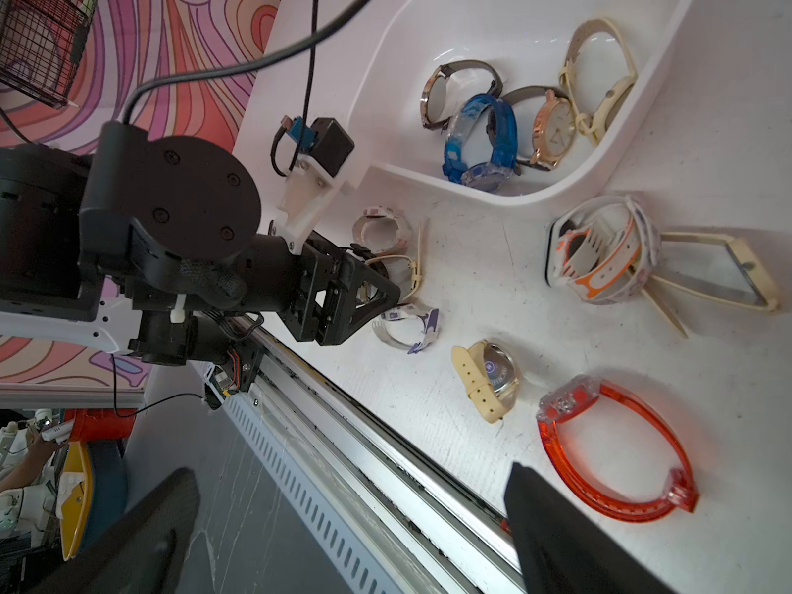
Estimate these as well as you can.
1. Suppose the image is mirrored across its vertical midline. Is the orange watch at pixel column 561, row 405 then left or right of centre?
Left.
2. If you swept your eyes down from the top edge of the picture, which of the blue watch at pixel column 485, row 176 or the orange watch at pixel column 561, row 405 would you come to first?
The blue watch.
